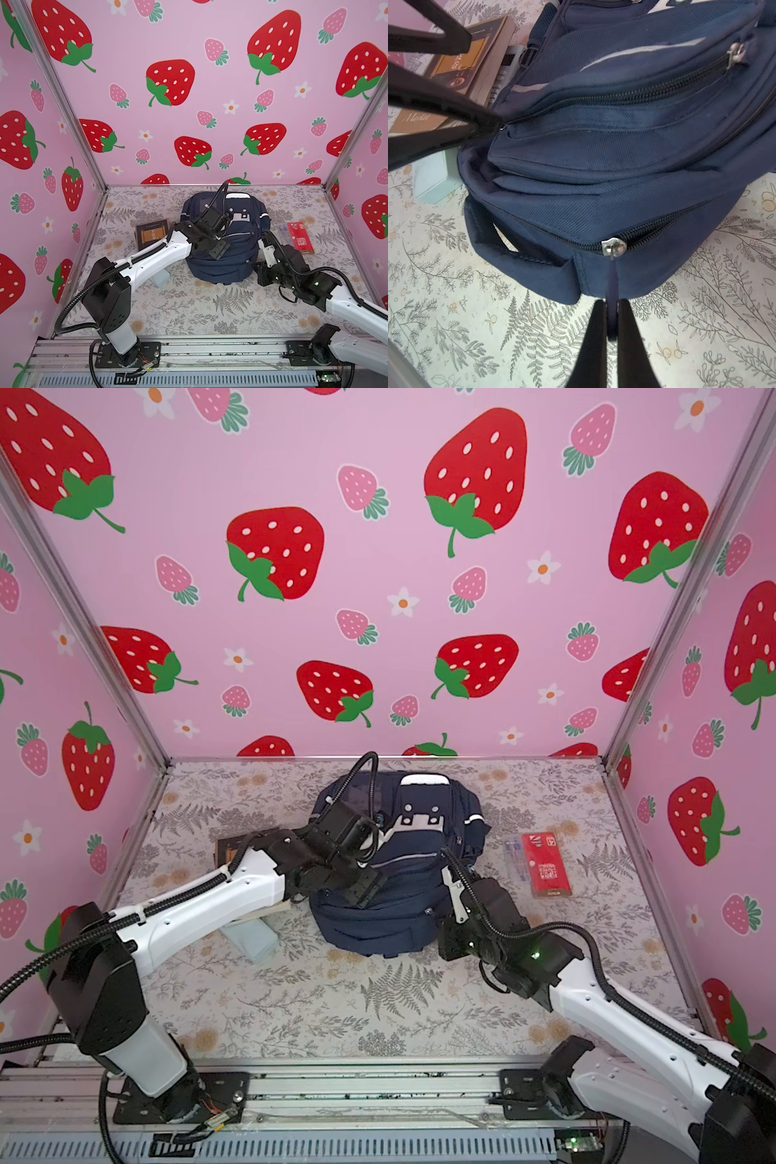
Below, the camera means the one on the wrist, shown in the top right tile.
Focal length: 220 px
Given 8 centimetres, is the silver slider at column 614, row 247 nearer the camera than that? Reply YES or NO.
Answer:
NO.
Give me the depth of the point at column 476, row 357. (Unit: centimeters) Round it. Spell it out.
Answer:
Twenty-six centimetres.
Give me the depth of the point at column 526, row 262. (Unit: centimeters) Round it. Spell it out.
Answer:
Sixteen centimetres.
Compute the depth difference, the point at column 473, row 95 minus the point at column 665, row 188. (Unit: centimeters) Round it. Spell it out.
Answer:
Twenty-two centimetres.
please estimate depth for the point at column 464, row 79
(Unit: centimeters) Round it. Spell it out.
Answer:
Thirty-four centimetres.
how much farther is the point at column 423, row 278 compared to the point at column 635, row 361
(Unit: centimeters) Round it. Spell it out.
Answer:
Twenty-seven centimetres.
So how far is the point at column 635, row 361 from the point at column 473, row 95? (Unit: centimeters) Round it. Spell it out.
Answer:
Thirty-five centimetres.
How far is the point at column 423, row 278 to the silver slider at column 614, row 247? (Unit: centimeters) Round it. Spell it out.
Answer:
Thirty-three centimetres.
